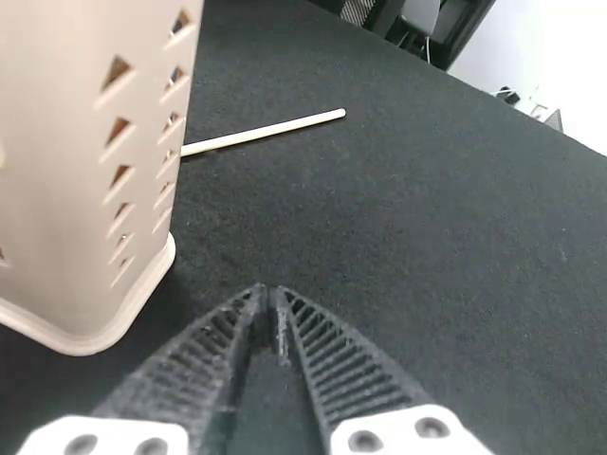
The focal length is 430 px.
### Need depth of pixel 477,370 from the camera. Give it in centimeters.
21.5 centimeters

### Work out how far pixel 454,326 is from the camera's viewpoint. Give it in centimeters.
22.6 centimeters

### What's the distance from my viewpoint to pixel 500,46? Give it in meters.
1.354 meters

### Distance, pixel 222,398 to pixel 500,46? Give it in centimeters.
153.7 centimeters

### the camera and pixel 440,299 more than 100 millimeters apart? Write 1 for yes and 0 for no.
1

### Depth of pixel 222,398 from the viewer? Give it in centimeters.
8.6 centimeters

